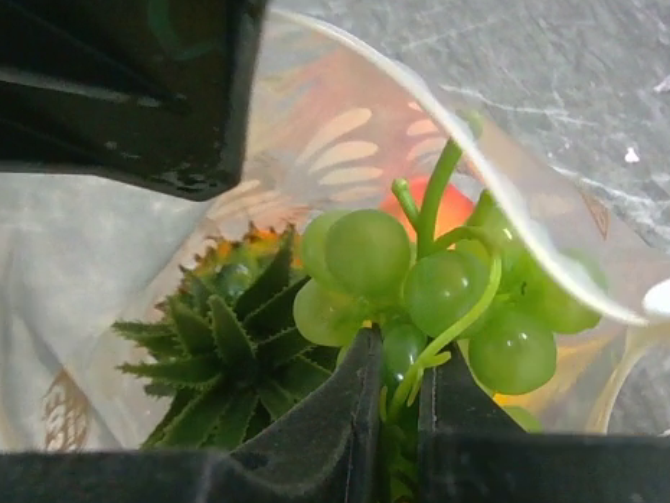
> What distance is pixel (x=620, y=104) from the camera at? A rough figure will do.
roughly 0.44 m
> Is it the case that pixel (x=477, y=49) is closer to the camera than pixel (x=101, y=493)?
no
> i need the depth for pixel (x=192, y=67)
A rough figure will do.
roughly 0.10 m
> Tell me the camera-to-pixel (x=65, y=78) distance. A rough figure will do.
roughly 0.09 m
